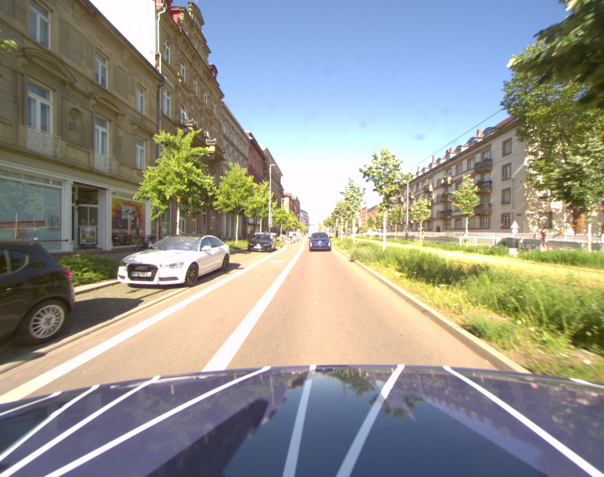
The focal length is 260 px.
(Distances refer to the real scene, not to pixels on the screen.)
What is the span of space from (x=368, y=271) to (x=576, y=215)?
27.6 meters

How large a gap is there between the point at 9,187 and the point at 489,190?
4483 centimetres

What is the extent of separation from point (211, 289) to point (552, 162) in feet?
111

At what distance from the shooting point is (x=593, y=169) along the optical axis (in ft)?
37.7

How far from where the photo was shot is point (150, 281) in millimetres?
6740

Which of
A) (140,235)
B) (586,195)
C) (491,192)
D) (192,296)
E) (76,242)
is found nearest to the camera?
(192,296)

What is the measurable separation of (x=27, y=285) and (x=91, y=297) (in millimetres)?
3493

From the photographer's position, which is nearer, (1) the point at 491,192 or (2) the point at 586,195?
(2) the point at 586,195

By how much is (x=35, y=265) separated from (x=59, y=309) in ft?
2.32

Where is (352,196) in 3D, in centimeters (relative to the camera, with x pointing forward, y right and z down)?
(2147, 422, -349)

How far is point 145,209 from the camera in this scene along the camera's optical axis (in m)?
18.0

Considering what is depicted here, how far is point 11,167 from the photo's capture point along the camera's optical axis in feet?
33.1

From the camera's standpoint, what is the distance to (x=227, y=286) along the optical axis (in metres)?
8.50

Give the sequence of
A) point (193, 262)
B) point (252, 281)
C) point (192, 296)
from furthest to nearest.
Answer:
point (252, 281) > point (193, 262) > point (192, 296)

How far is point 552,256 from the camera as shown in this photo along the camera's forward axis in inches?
481

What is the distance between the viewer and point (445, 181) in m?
48.2

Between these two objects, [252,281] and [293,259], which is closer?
[252,281]

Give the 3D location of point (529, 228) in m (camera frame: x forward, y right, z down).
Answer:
(29.28, 26.66, -1.13)

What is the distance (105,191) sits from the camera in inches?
575

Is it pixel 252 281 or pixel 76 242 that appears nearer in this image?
pixel 252 281

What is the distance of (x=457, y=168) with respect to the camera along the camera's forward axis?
146 feet

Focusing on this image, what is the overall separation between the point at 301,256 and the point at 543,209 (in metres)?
30.9

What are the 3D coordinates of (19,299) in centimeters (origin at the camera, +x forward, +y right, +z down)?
(345, -354, 77)
